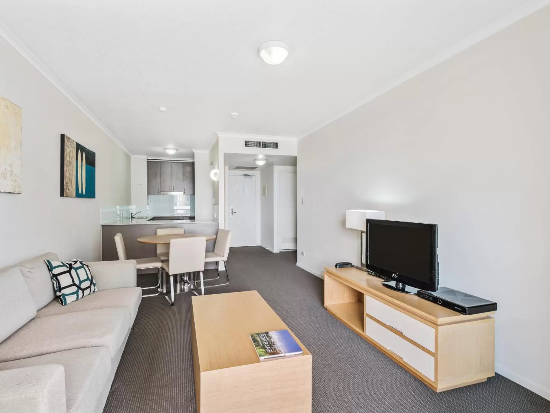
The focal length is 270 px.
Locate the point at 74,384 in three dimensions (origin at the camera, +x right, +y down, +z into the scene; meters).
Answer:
(-0.90, 0.80, 1.21)

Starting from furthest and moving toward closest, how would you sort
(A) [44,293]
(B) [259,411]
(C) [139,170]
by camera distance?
(C) [139,170] > (A) [44,293] > (B) [259,411]

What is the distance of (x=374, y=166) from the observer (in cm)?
322

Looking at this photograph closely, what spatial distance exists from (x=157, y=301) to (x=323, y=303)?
2095mm

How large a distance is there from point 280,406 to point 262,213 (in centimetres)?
627

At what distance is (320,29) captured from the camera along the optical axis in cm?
202

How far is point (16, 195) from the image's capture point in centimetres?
210

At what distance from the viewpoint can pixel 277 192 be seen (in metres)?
6.77

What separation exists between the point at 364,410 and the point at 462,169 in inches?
74.9

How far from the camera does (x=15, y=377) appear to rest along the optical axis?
1.00 m

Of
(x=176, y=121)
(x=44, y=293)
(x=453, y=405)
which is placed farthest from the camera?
(x=176, y=121)

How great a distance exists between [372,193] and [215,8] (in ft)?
7.93

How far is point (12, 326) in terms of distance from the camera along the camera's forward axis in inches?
61.9

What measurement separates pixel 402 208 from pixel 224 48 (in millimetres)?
2218

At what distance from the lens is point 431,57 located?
8.01ft

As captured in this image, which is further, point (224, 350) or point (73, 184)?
point (73, 184)

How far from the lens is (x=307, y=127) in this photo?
4584 mm

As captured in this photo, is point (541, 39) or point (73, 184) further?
point (73, 184)

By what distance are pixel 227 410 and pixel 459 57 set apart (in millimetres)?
2965

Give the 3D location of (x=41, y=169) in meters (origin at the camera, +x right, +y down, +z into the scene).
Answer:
(-2.15, -0.35, 2.46)

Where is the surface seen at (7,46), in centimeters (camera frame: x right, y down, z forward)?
(-201, -121, 201)

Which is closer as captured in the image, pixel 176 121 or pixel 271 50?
pixel 271 50

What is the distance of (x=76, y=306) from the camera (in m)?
2.05
